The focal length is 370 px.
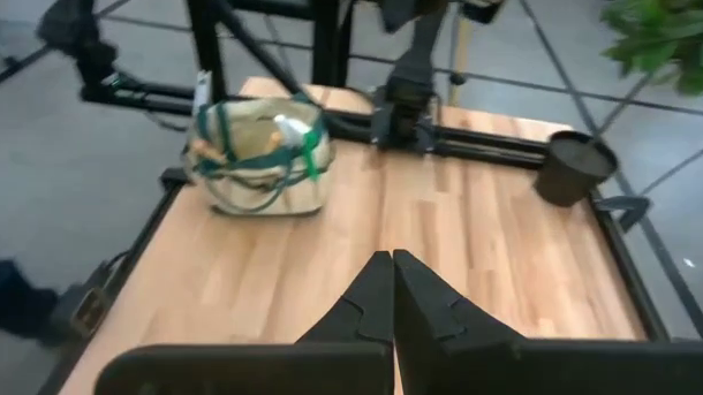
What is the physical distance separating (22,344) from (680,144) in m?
3.562

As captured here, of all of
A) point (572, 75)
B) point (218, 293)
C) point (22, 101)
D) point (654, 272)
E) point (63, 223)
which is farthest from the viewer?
point (572, 75)

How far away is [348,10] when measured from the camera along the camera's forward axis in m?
1.192

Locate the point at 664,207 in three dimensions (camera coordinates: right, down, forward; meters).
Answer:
(1.709, 0.057, 2.002)

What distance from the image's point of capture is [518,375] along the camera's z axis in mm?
39

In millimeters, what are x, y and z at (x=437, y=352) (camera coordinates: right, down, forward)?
(15, 26, 63)

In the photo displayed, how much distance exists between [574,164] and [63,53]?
0.908 meters

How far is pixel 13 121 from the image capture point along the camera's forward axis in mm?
1914

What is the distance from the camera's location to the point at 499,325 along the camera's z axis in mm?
63

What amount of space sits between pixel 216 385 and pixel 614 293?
0.682 m

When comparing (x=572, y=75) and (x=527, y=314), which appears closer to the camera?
(x=527, y=314)

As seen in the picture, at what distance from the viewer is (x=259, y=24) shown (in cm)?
284.7

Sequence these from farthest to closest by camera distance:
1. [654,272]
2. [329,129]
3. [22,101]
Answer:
[22,101] > [654,272] > [329,129]

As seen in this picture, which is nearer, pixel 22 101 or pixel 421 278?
pixel 421 278

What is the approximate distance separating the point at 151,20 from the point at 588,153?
10.419ft

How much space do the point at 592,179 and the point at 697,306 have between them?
1.557 m

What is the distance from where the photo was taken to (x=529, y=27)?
357.9 centimetres

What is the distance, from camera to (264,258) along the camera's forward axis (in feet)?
1.777

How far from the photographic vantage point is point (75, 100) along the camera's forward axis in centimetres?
207.4

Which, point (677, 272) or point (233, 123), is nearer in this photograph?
point (233, 123)

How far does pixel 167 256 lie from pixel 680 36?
679mm

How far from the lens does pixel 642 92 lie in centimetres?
291.3

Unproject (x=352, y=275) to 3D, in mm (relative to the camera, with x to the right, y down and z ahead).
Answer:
(1, 113, 536)
